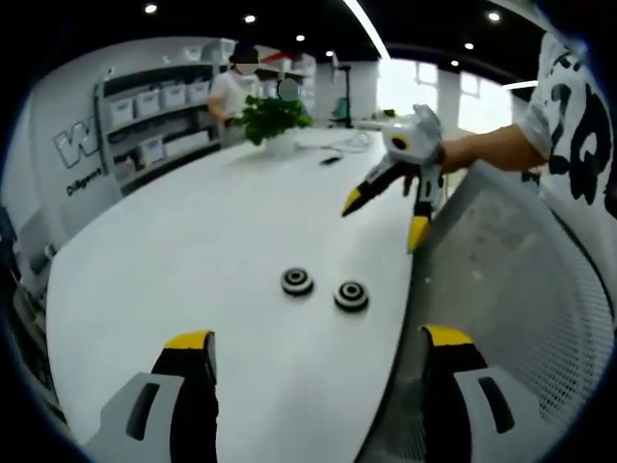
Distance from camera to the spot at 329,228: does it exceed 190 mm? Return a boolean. true
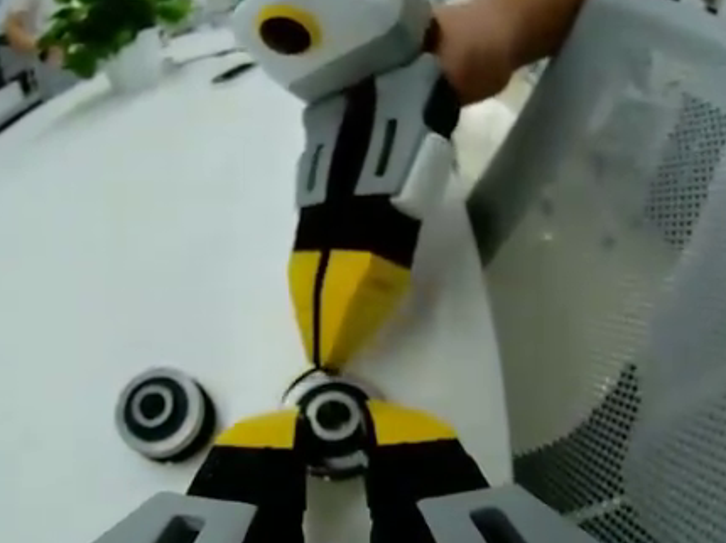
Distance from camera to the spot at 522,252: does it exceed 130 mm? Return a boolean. true
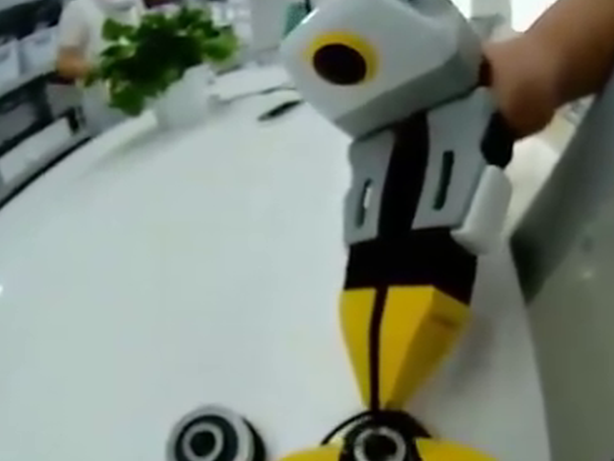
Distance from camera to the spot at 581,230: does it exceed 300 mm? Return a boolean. false
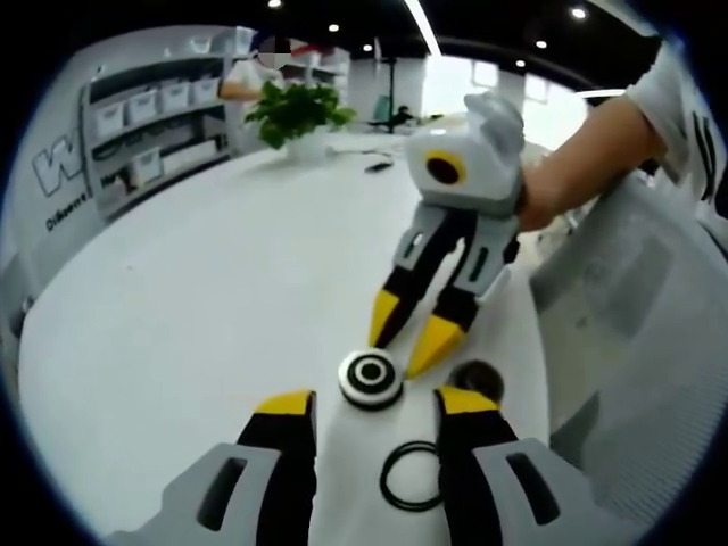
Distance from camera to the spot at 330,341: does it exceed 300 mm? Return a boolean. false
